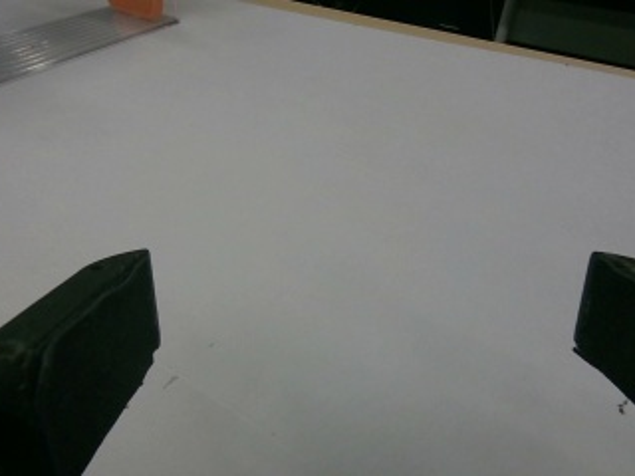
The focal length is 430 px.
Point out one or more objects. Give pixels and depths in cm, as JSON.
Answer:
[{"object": "rack", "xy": [16, 50], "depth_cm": 36.9}]

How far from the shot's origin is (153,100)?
1.024 feet

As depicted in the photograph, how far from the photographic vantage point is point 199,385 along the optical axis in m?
0.154

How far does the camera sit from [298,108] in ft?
1.003

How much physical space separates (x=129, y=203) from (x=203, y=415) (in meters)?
0.127

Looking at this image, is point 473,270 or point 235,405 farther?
point 473,270

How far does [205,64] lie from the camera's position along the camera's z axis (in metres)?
0.358

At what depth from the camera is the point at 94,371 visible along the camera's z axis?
0.066m

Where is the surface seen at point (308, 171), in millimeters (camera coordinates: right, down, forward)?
(-5, -39, 250)

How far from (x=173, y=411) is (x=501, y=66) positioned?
0.361 meters

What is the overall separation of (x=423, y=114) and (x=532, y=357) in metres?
0.192

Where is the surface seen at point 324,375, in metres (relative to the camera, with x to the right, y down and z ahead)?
(0.003, 0.051, 0.158)

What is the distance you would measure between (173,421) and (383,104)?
0.250 m

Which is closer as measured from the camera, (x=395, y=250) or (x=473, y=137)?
(x=395, y=250)

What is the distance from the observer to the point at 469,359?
162 millimetres

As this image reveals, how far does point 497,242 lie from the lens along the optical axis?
0.686 ft

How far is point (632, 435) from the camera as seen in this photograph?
0.466 feet

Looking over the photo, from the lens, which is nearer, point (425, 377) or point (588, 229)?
point (425, 377)
